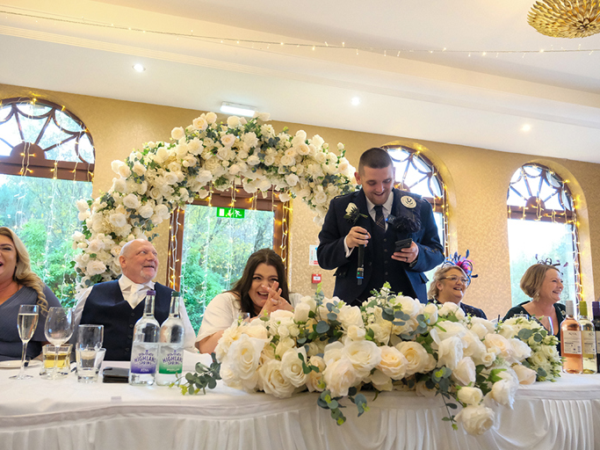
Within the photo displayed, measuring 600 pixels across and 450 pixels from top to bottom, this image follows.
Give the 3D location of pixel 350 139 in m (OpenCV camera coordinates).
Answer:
(0.61, -1.05, 6.16)

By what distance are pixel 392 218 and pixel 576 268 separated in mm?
5920

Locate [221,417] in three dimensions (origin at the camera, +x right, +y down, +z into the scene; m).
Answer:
(-0.16, 0.40, 1.04)

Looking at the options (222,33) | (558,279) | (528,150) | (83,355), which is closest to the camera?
(83,355)

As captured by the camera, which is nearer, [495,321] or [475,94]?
[495,321]

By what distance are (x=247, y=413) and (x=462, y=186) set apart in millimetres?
6009

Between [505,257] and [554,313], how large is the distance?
3.02 m

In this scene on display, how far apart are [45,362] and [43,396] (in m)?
0.38

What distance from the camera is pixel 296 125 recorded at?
233 inches

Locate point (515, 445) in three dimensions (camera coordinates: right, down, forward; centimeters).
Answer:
(53, 54, 123)

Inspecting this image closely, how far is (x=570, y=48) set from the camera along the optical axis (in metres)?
4.87

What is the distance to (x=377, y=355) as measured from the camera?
1048mm

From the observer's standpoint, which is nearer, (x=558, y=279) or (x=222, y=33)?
(x=558, y=279)

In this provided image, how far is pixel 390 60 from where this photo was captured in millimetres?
5160

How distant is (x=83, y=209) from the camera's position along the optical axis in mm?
3809

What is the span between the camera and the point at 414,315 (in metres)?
1.14

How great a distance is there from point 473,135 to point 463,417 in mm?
5794

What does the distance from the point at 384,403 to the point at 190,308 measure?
456 centimetres

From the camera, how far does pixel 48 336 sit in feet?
4.57

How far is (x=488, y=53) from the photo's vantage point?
16.4ft

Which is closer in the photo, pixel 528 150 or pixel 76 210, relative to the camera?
pixel 76 210

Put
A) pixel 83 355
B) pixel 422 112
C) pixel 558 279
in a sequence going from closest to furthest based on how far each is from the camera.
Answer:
pixel 83 355 < pixel 558 279 < pixel 422 112

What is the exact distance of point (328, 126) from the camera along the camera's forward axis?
604 cm
